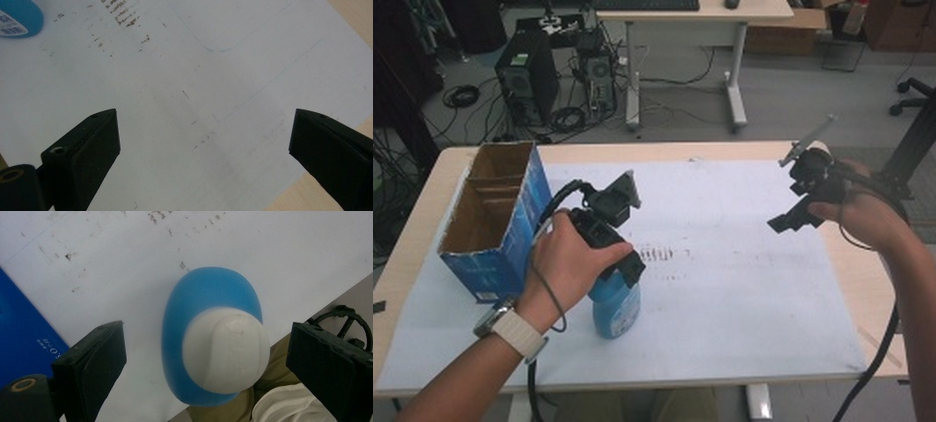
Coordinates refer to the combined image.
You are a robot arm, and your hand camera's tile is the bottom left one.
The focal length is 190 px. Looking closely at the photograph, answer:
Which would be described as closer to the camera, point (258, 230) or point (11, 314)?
point (11, 314)

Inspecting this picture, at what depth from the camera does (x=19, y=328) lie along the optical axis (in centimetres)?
20.4

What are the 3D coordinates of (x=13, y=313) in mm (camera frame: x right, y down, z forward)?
(-191, -4, 209)

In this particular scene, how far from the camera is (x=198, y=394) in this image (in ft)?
0.304

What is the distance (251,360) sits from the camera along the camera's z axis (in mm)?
63

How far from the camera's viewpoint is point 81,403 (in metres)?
0.063

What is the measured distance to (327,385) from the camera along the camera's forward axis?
2.83 inches

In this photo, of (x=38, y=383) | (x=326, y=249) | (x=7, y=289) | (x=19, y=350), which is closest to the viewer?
(x=38, y=383)

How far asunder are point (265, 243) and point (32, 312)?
1.010ft

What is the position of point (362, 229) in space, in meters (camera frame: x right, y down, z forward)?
(0.234, -0.116, 0.253)

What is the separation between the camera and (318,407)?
1.125 ft

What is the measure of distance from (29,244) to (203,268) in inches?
9.82

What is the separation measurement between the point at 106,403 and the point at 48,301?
0.520ft

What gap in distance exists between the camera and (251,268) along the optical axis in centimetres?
25.3

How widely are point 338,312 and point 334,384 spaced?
98.8 cm

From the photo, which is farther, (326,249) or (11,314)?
(326,249)

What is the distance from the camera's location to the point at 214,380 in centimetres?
6.7
